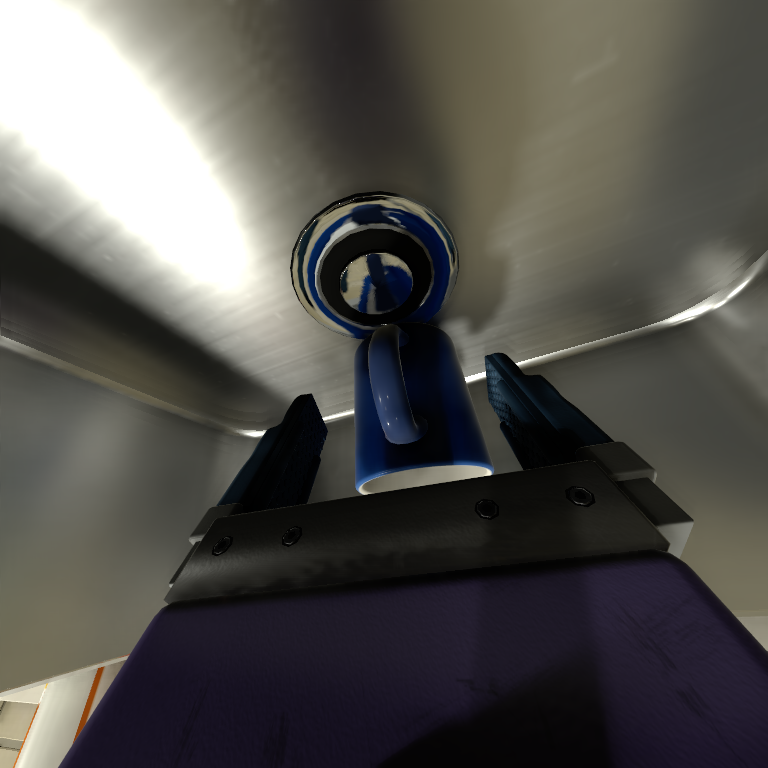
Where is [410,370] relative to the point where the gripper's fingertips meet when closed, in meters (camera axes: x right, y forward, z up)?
(0.006, 0.001, 0.015)

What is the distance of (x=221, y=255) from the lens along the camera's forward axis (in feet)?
0.431

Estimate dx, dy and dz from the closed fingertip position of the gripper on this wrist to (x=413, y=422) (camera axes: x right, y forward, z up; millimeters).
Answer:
(4, -36, -10)

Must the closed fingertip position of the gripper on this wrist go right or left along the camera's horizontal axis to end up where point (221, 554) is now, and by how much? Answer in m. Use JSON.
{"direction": "left", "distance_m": 0.046}

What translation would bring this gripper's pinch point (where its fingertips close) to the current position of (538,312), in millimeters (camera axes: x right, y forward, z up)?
(95, 31, 55)

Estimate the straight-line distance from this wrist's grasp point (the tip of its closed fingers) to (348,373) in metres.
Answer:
0.082

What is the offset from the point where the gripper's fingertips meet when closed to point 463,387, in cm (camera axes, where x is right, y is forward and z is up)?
(3.8, 0.9, 0.5)

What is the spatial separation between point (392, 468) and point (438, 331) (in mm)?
95

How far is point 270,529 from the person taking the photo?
0.065 meters

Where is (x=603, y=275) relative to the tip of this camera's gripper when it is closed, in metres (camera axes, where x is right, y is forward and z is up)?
(0.122, 0.009, 0.072)

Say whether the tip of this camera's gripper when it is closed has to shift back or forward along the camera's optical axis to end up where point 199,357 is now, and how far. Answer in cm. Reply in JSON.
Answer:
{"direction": "forward", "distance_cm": 3.8}

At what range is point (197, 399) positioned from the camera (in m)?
0.236

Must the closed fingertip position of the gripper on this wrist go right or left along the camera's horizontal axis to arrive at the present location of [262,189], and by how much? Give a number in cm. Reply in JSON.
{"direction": "left", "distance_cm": 5.8}

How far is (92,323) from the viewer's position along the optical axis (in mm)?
158

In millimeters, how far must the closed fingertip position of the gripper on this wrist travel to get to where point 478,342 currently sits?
89

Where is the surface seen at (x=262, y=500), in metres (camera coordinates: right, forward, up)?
(-0.040, 0.090, -0.039)

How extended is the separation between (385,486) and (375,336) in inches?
4.23

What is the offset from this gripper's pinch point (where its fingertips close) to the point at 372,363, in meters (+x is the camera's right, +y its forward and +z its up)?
(-0.014, -0.036, 0.016)

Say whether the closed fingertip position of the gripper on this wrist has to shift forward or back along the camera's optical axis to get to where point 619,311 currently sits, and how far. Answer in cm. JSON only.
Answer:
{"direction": "forward", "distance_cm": 3.7}

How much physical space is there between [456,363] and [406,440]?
73 mm
